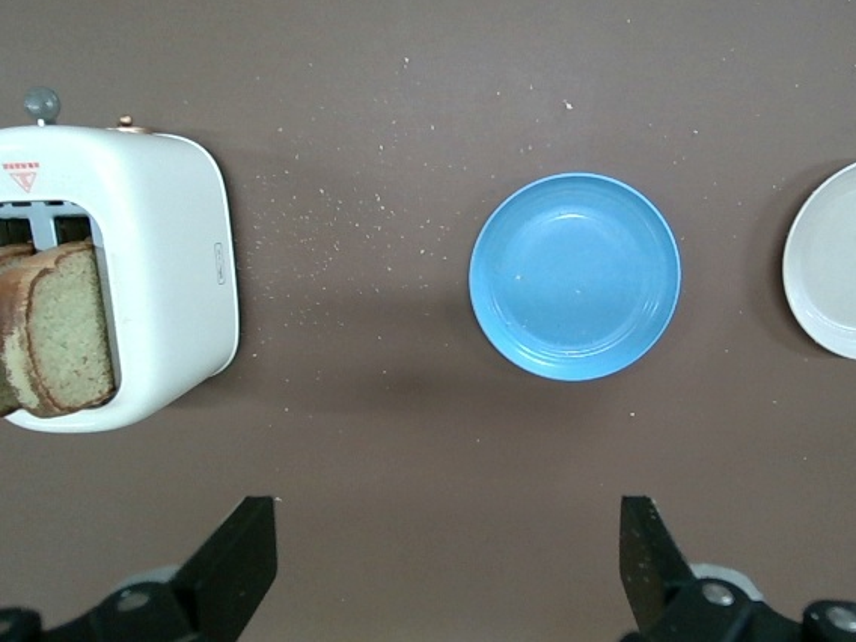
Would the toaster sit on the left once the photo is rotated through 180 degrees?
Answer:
no
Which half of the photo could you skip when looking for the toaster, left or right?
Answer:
right
